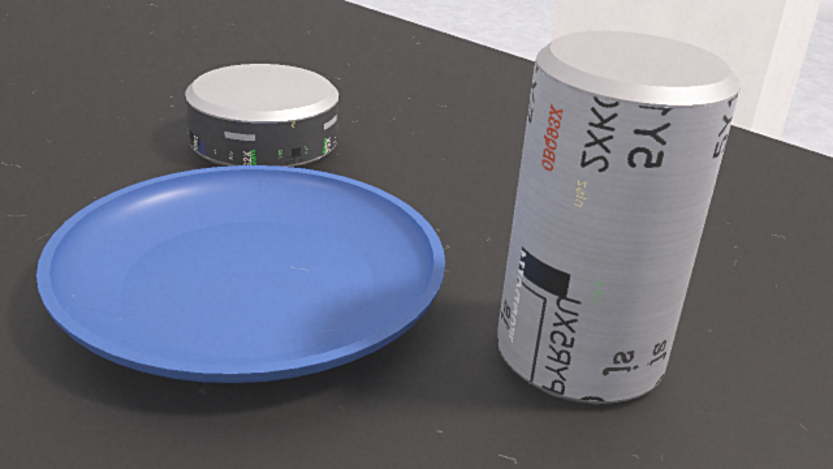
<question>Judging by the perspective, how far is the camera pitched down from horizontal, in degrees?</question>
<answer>29 deg</answer>
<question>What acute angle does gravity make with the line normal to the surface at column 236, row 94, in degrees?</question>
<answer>0 deg</answer>
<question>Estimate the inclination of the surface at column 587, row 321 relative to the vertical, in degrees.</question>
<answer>0 deg</answer>
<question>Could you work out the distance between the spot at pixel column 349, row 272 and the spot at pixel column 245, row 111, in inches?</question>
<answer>4.8 in</answer>
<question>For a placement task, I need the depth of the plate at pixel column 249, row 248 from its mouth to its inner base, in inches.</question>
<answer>0.6 in</answer>
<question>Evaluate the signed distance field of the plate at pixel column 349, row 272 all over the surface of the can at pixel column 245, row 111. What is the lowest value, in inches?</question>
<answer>1.1 in</answer>
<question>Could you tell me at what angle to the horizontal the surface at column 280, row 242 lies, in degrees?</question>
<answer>0 deg</answer>
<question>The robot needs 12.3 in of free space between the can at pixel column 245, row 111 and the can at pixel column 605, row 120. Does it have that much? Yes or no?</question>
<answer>no</answer>
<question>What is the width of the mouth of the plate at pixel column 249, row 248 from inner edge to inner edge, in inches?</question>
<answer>6.1 in</answer>
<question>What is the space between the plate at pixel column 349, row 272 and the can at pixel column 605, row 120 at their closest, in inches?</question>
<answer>1.0 in</answer>
